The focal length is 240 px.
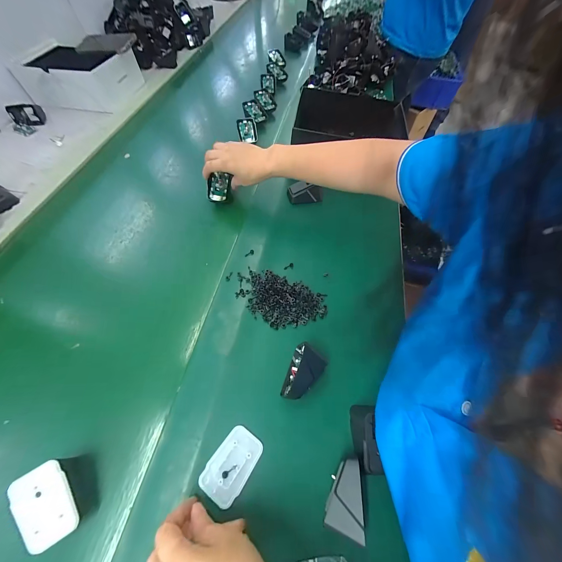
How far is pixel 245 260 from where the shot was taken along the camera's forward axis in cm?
41.2

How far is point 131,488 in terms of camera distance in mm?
267

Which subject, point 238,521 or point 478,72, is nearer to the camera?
point 238,521

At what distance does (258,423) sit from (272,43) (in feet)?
5.047

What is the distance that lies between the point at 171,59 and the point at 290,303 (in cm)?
91.4

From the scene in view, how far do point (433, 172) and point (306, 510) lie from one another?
1.328 feet

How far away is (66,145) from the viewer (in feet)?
1.864

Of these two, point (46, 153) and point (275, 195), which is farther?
point (46, 153)

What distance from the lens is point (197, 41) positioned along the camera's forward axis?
0.868 m

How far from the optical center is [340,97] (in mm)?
560

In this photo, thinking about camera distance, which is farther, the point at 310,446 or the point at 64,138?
the point at 64,138

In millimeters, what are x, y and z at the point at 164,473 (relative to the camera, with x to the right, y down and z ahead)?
(-130, 216, 268)

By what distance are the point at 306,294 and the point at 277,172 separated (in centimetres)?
20.7

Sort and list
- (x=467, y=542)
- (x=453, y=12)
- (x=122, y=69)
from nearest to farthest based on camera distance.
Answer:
1. (x=467, y=542)
2. (x=122, y=69)
3. (x=453, y=12)

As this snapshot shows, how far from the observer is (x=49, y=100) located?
2.072 ft

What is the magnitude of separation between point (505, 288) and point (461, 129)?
2384mm

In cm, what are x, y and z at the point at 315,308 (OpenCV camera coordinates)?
(5.3, 4.2, 37.0)

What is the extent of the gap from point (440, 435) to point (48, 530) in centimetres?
36.3

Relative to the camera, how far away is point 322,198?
0.497m

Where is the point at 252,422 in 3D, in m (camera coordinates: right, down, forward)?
(-0.035, 0.172, 0.292)

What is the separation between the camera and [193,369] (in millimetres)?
324

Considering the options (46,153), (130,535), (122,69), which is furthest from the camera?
(122,69)

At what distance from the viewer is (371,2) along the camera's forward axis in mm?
1206
